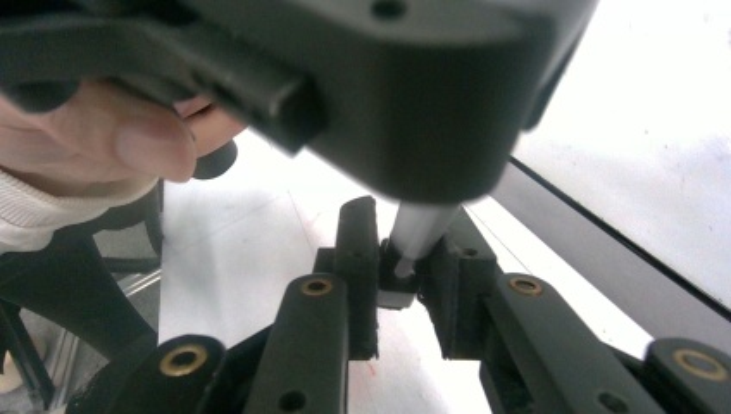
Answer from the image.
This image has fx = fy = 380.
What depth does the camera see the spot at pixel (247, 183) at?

30.3 cm

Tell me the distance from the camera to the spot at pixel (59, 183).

12.4 cm

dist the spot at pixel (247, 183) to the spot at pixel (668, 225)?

26.6 cm

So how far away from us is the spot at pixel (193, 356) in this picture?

6.8 cm

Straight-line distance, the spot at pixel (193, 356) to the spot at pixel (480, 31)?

6.9 cm

